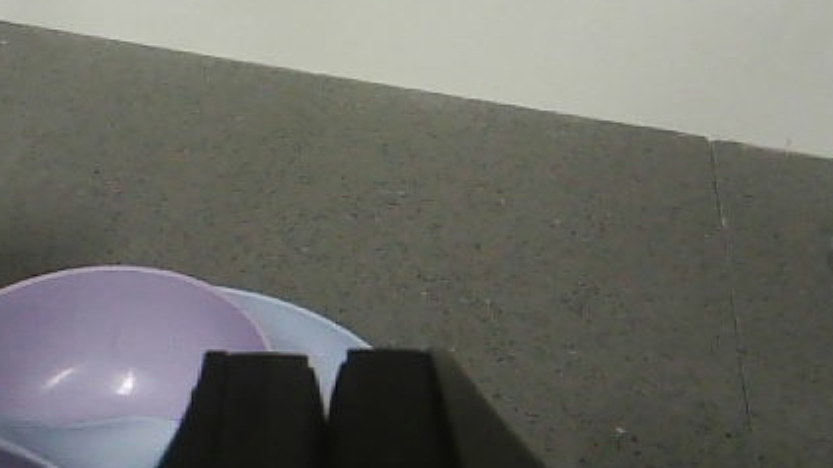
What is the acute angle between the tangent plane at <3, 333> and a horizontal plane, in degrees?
About 65°
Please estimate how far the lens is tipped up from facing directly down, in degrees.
About 55°
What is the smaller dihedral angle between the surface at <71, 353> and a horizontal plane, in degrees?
About 64°
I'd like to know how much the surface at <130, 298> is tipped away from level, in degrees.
About 71°
